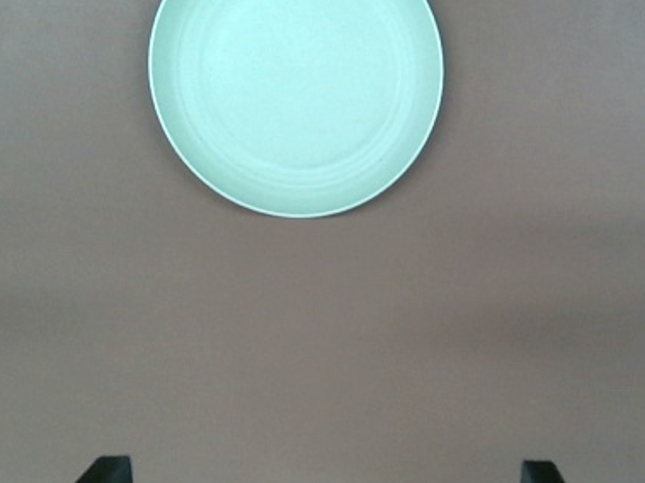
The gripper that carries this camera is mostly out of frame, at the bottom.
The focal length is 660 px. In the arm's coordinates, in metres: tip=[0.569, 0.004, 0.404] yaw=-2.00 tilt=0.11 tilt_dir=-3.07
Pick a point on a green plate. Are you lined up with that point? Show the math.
Green plate: pixel (296, 67)
Going straight down, the gripper lands at: (334, 210)
Error right in the picture ≈ -0.027 m
Error up in the picture ≈ 0.115 m
Picture right, in the arm's axes = (cos(yaw), sin(yaw)) = (cos(-2.00), sin(-2.00)) = (-0.416, -0.909)
Picture up, in the arm's axes = (-sin(yaw), cos(yaw)) = (0.909, -0.416)
Move = error right × picture right + error up × picture up = -0.027 × (-0.416, -0.909) + 0.115 × (0.909, -0.416) = (0.116, -0.023) m
Goal = tip + move = (0.569, 0.004) + (0.116, -0.023) = (0.685, -0.019) m
Length of the move = √(0.116² + (-0.023)²) = 0.118 m
Lined up (within 0.02 m)? 0.118 ≥ 0.02, so no
